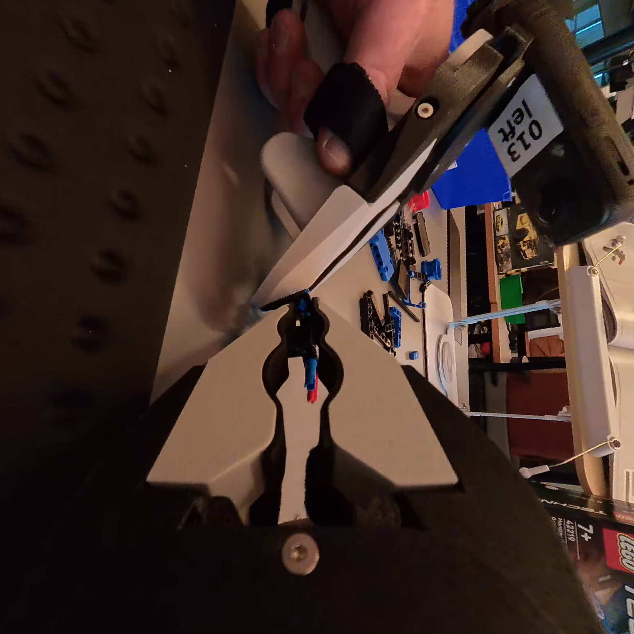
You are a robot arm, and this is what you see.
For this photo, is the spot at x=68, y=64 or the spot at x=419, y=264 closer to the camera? That's the spot at x=68, y=64.
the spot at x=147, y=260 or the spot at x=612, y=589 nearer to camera The spot at x=147, y=260 is nearer the lens.
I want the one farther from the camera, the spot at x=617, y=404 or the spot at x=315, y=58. Looks like the spot at x=617, y=404.
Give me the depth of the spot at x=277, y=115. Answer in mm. Close to 209 mm.
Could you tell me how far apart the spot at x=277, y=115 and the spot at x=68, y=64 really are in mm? The distance is about 136 mm.
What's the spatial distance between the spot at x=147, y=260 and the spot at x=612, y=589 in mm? About 412 mm.
